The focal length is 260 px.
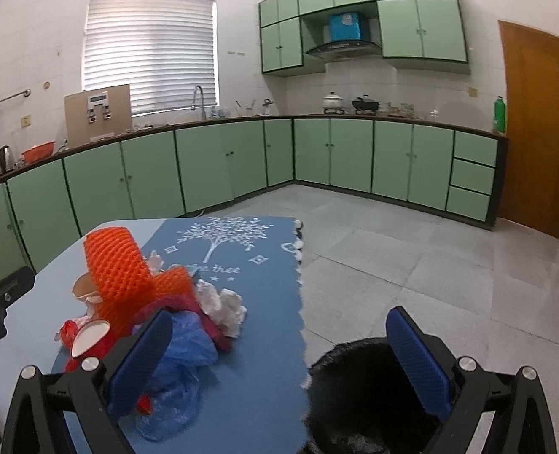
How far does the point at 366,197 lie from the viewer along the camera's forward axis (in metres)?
2.337

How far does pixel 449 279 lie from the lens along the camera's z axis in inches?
43.79

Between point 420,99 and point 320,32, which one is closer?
point 420,99

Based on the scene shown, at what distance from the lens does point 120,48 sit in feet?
5.065

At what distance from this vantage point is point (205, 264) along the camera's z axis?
1.423 ft

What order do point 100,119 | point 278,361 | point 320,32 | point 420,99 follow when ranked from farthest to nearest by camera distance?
point 320,32 > point 420,99 > point 100,119 > point 278,361

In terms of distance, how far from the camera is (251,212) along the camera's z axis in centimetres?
210.1

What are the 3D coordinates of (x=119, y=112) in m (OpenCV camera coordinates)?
(-1.202, -0.879, 1.539)

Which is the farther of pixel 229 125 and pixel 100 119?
pixel 229 125

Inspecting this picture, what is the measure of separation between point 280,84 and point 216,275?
3.243 m

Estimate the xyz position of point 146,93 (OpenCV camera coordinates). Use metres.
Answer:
(-1.202, -1.219, 1.891)

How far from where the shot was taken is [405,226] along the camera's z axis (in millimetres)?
1714

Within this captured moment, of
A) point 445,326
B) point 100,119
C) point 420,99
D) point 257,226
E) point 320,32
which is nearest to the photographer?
point 257,226

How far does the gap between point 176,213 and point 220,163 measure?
0.562 m

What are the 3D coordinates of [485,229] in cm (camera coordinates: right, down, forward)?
(166.3, -0.5, 159.7)

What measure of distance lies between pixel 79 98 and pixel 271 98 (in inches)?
88.58

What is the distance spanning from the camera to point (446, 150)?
1.661 meters

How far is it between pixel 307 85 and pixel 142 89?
1.942 m

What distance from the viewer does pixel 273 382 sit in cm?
22.6

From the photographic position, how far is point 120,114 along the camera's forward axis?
1.553 m

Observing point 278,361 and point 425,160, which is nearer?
point 278,361

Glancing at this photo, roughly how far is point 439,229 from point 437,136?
74.2 centimetres

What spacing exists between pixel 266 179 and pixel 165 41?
5.854ft
